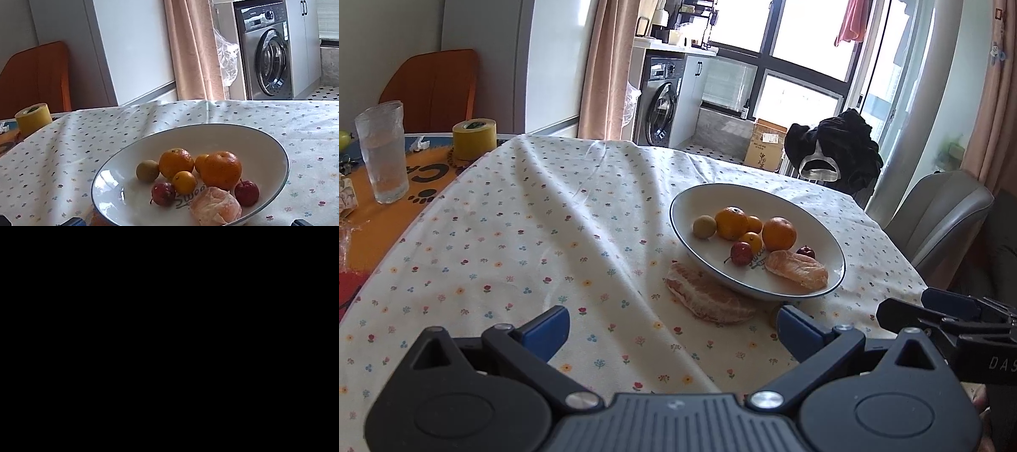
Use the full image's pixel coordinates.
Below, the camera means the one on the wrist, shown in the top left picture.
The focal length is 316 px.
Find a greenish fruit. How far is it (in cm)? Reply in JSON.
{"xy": [147, 171], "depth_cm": 36.4}
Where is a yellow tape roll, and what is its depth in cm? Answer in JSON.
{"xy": [33, 119], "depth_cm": 61.9}
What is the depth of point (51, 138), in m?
0.572
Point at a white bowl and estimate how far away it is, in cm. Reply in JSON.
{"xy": [266, 145], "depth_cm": 34.7}
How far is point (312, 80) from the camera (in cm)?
253.3
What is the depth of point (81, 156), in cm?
48.1
